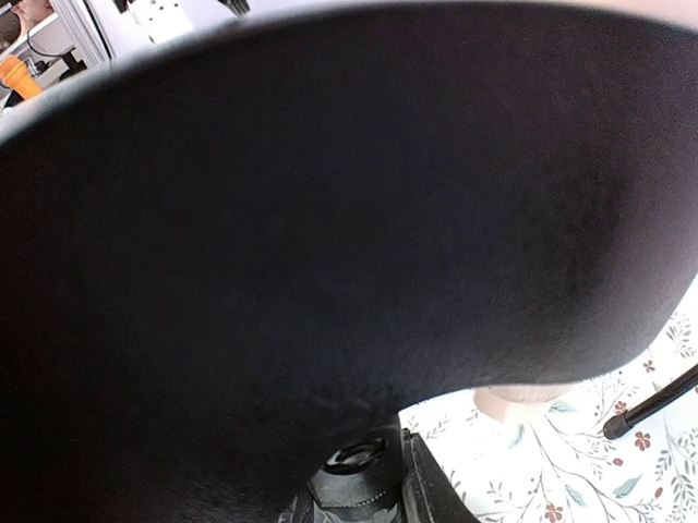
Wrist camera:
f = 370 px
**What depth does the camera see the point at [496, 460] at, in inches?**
Relative to the camera, the point at [496, 460] sits at a depth of 9.7 in.

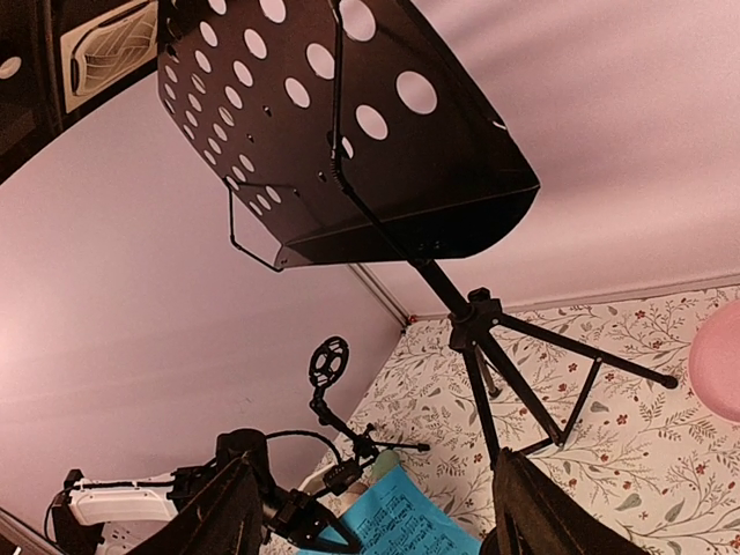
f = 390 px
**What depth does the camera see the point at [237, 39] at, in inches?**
Relative to the camera, the point at [237, 39] sits at a depth of 8.5 in.

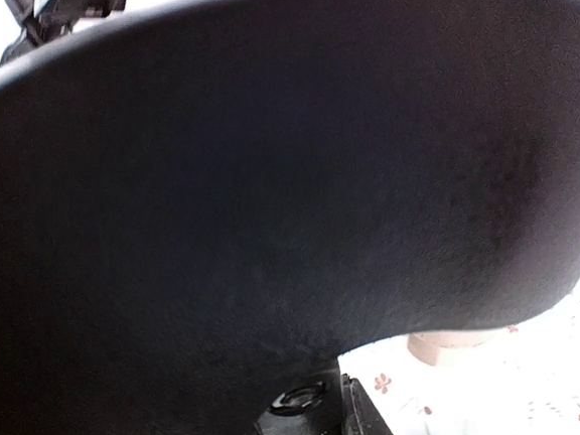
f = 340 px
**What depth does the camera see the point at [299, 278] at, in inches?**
Relative to the camera, the point at [299, 278] sits at a depth of 2.4 in.

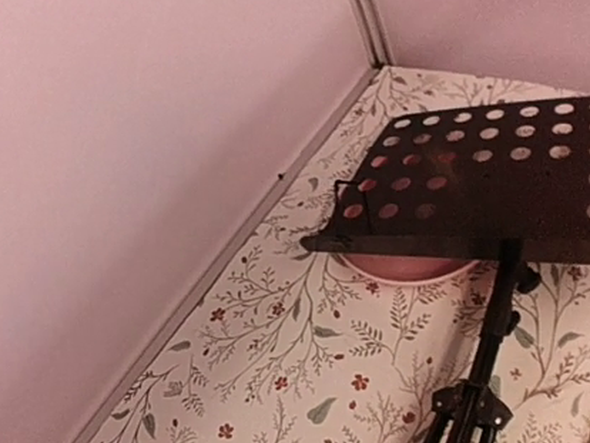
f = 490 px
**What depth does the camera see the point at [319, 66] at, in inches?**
Relative to the camera, the point at [319, 66] sits at a depth of 27.9 in.

